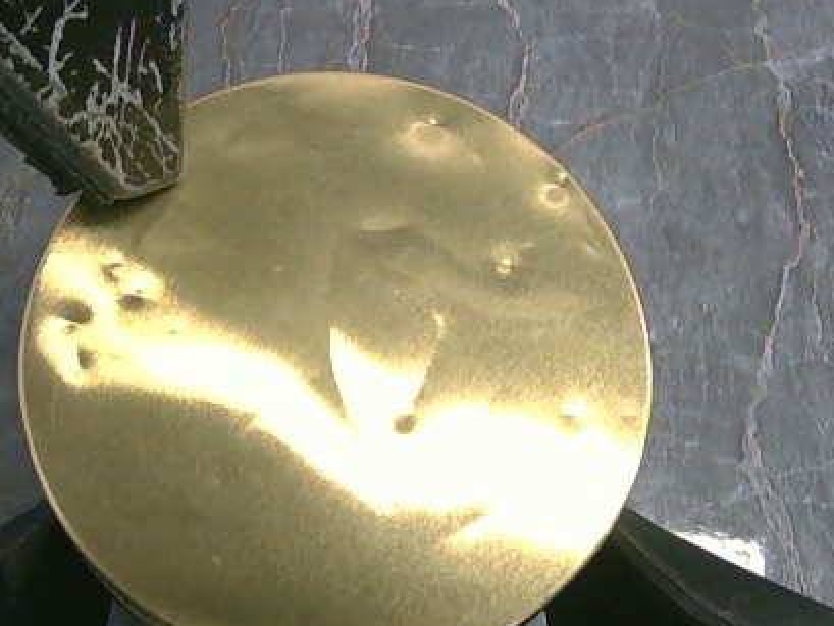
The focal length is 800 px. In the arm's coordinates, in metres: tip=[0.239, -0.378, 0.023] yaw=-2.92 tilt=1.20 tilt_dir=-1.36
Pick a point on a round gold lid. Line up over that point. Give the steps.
Round gold lid: at (337, 384)
Spot straight below the gripper: (329, 487)
Gap right in the picture ≈ -0.001 m
Gap up in the picture ≈ 0.002 m
Picture right, in the arm's axes = (cos(yaw), sin(yaw)) = (cos(-2.92), sin(-2.92)) = (-0.976, -0.220)
Picture up, in the arm's axes = (-sin(yaw), cos(yaw)) = (0.220, -0.976)
Move = gap right × picture right + gap up × picture up = -0.001 × (-0.976, -0.220) + 0.002 × (0.220, -0.976) = (0.001, -0.002) m
Goal = tip + move = (0.239, -0.378) + (0.001, -0.002) = (0.240, -0.380) m
Length of the move = √(0.001² + (-0.002)²) = 0.002 m
Already lined up (within 0.02 m)? 0.002 < 0.02, so yes
